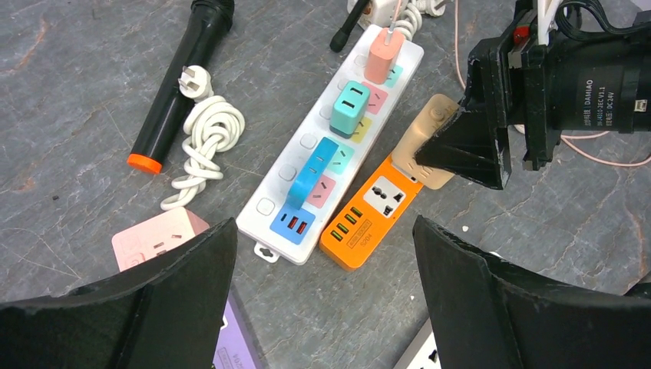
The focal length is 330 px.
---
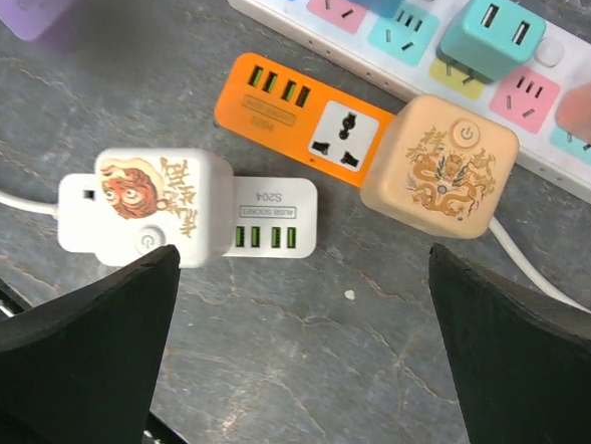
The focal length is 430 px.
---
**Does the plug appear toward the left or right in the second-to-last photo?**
left

